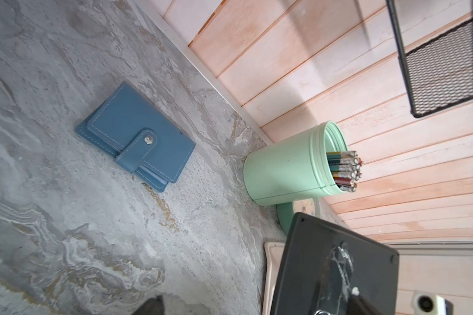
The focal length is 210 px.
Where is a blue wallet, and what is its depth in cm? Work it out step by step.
Pixel: (125, 128)
Opposite edges: (118, 164), (160, 113)
Span in the image = √((160 − 118)² + (164 − 113)²) = 66 px
Real span ≈ 7.7 cm
Distance from the camera = focal length × real span / span in the image = 210 × 7.7 / 66 = 24.5 cm
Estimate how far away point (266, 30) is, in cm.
31.6
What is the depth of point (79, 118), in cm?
21.1
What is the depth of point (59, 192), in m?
0.191
